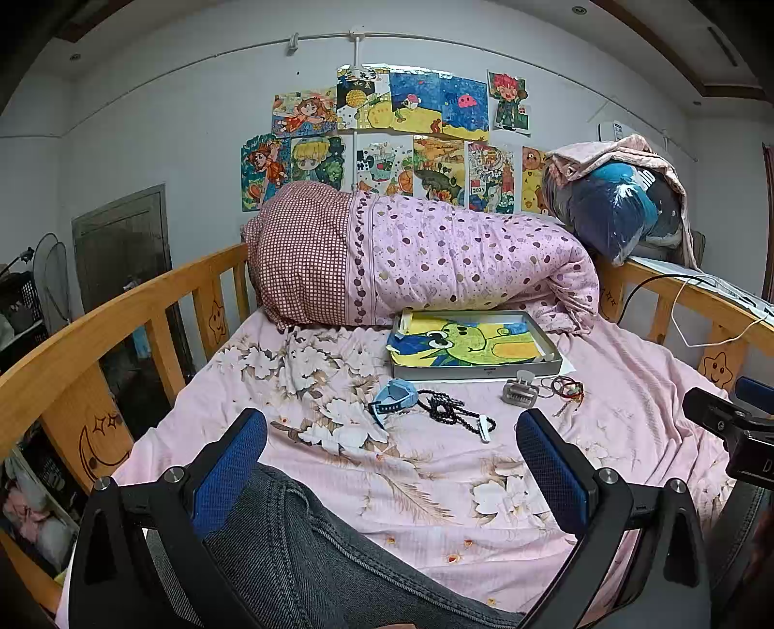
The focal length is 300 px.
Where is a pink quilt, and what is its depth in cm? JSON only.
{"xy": [455, 505], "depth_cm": 28.1}
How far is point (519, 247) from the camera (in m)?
0.66
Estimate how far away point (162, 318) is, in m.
0.39
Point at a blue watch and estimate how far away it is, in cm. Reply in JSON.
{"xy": [401, 394], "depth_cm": 47.5}
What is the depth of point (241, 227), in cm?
123.3
